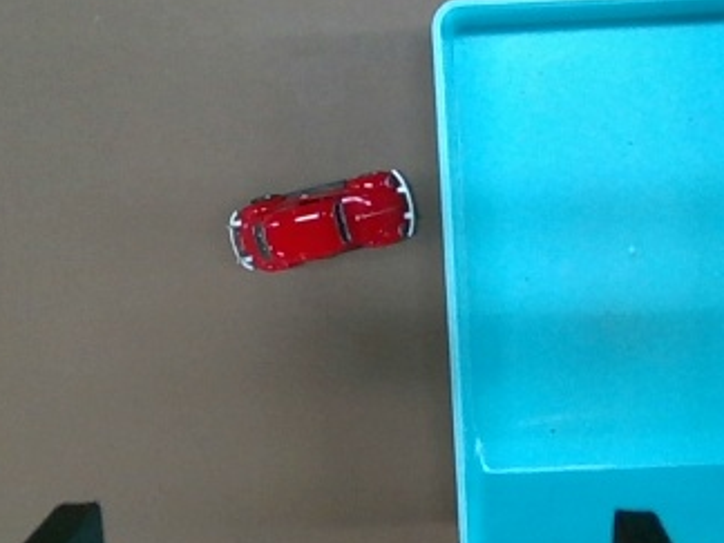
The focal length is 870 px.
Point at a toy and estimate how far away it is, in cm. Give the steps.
Pixel: (318, 222)
Edges: (234, 243), (412, 201)
Apparent span = √((412 - 234)² + (243 - 201)²) = 183 px
Physical span ≈ 11.7 cm
Distance from the camera = focal length × physical span / apparent span = 870 × 11.7 / 183 = 55.6 cm
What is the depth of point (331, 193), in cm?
52.9
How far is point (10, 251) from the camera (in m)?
0.568
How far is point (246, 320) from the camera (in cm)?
57.3
